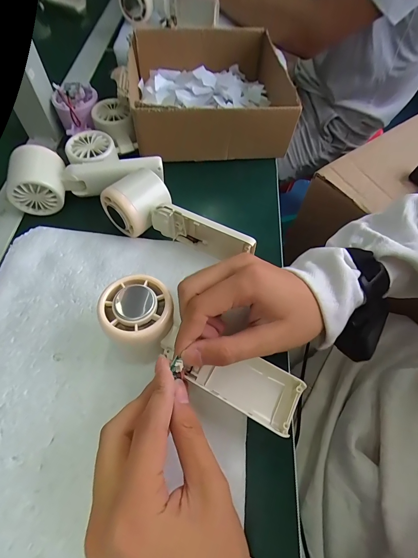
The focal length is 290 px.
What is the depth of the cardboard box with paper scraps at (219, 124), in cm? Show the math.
Endpoints: (128, 98), (299, 99)
True span ≈ 24.0 cm
Span in pixels = √((299 − 128)² + (99 − 98)²) = 171 px
Depth = focal length × true span ÷ span in pixels = 290 × 24.0 ÷ 171 = 40.7 cm
